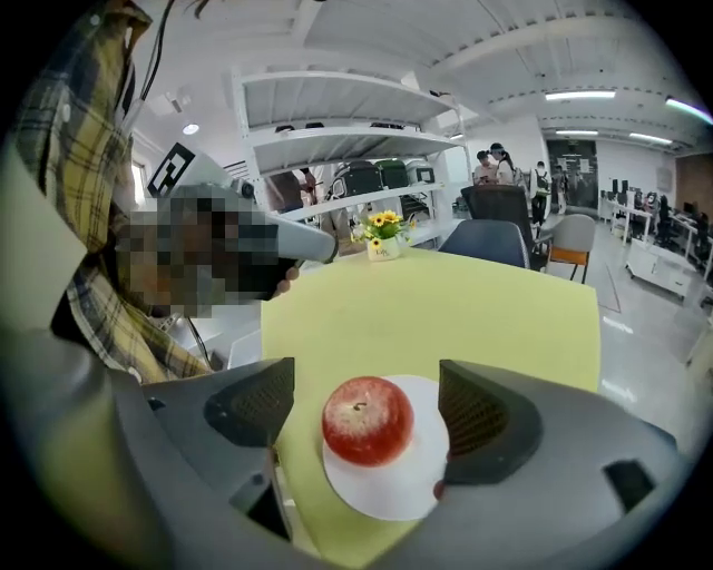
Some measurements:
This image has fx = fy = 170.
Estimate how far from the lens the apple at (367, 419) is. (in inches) Around 4.0 inches.
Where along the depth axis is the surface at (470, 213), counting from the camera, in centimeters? The surface at (470, 213) sits about 105.3 centimeters away.
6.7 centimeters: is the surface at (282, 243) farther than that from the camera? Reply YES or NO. YES.
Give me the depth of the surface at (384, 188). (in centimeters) The depth is 108.5 centimeters.
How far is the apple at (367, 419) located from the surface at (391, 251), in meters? About 0.539 meters apart.
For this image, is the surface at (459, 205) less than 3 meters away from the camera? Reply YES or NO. NO.
